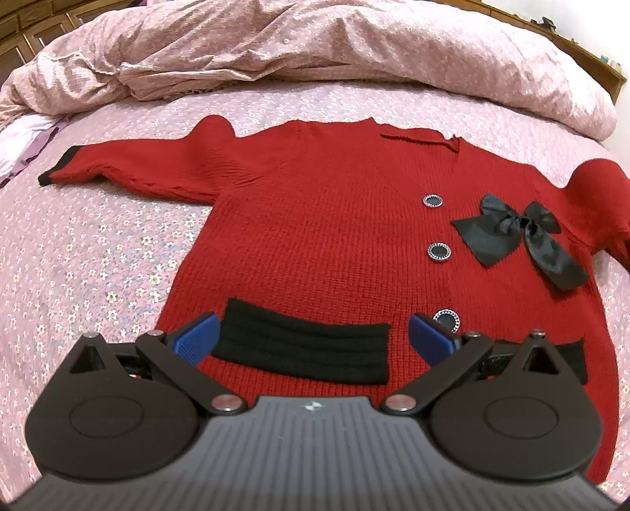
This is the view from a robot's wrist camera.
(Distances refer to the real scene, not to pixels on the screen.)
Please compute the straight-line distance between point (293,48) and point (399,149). 28.9 cm
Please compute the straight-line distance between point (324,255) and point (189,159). 23.5 cm
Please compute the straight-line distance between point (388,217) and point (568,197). 30.5 cm
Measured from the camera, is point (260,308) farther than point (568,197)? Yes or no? No
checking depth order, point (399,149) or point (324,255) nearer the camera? Point (324,255)
